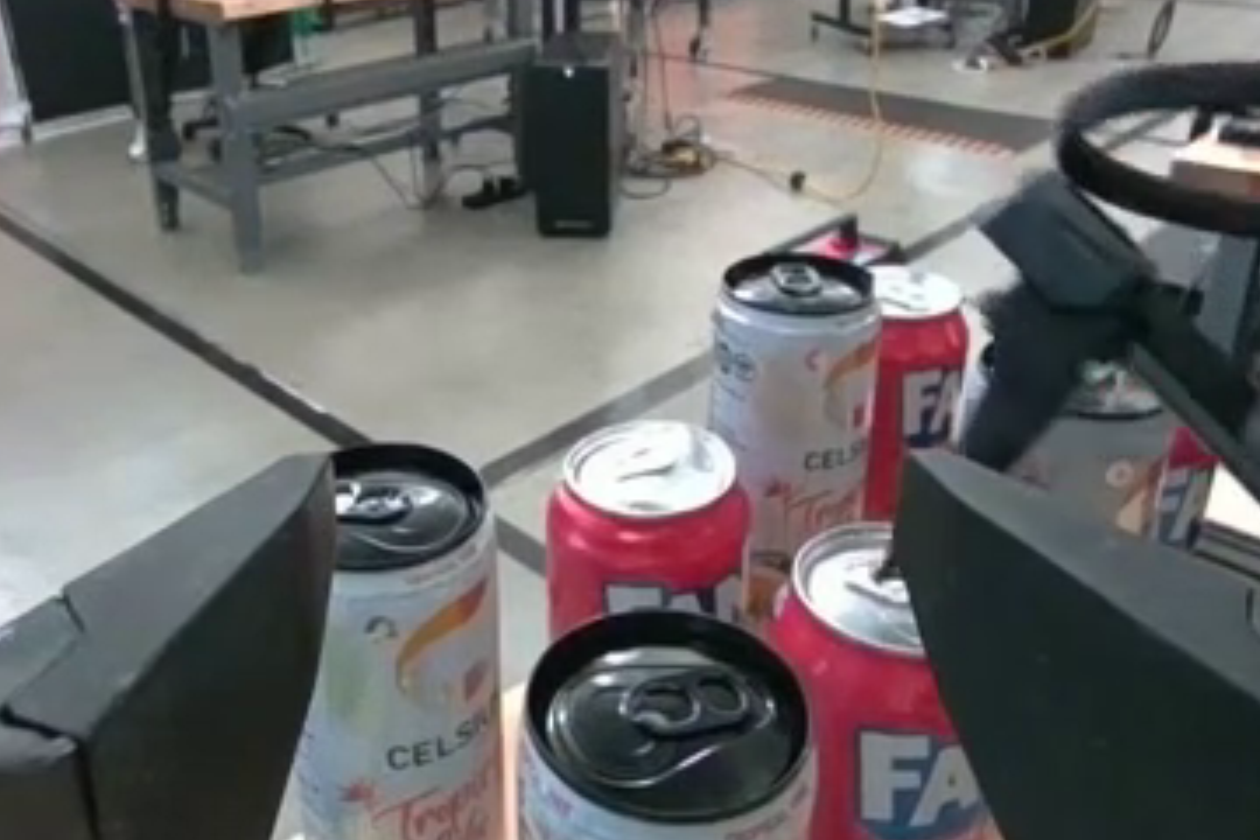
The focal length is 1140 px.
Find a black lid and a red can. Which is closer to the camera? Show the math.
Black lid: at (663, 691), depth ~ 21.9 cm
Red can: at (645, 505), depth ~ 33.6 cm
Depths: 21.9 < 33.6
Answer: black lid
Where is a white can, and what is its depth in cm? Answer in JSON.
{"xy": [397, 771], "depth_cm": 27.8}
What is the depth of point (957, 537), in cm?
9.4
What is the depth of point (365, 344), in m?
3.05
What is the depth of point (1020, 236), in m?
0.25
